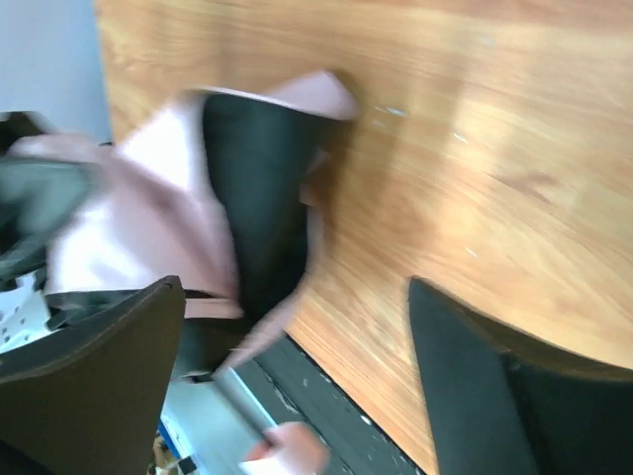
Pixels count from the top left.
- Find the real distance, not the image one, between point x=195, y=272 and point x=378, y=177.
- 11.1 cm
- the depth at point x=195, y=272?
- 20.9 cm
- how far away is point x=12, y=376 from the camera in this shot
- 6.0 cm
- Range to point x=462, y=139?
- 19.1 cm
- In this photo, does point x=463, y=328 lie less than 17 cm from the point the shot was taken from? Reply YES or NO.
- YES
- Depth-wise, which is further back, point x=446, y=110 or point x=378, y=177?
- Point x=378, y=177
